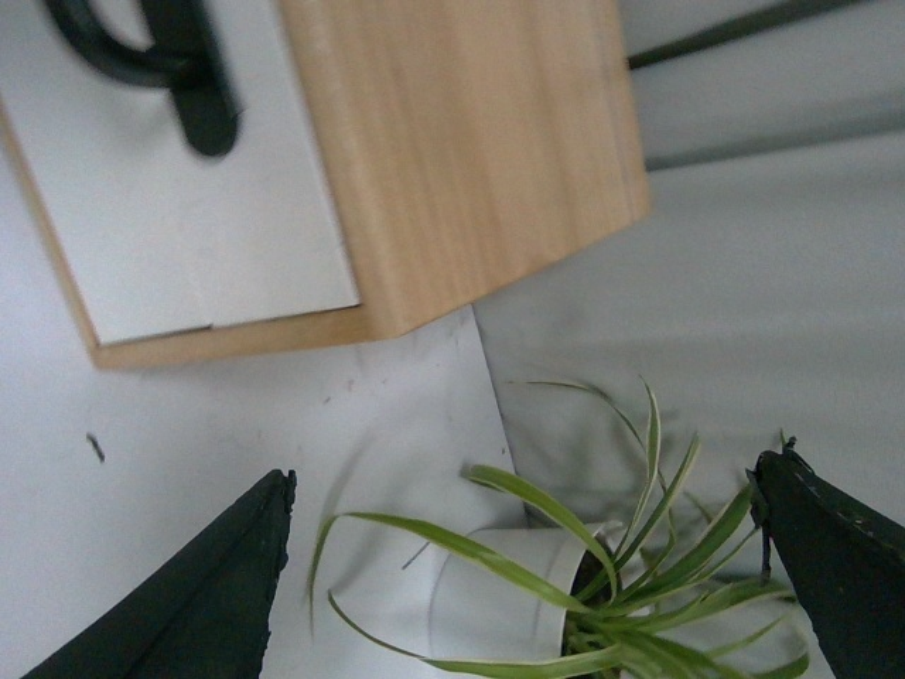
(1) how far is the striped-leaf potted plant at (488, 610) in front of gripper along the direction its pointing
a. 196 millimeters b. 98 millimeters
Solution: a
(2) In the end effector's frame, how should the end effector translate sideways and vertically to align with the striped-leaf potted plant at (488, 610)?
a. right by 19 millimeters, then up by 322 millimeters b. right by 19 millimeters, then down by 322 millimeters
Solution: b
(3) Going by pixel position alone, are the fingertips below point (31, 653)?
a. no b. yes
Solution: a
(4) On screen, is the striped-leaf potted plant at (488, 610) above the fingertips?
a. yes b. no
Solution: b
